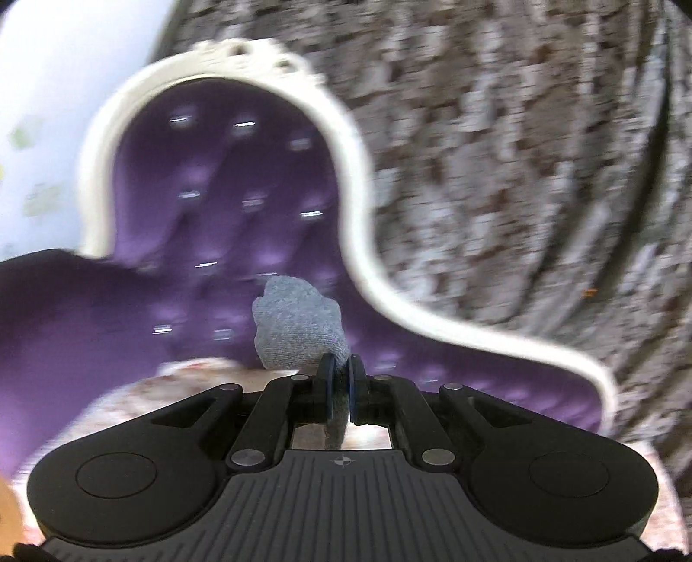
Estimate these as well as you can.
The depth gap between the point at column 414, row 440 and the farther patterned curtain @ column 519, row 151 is 0.403 meters.
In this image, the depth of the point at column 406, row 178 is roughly 0.516 meters.
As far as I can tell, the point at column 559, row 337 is 0.541 meters from the camera.
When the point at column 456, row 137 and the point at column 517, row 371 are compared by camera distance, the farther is the point at column 517, row 371.
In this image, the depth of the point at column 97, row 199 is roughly 0.320 meters.
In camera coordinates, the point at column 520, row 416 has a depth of 0.071 meters.
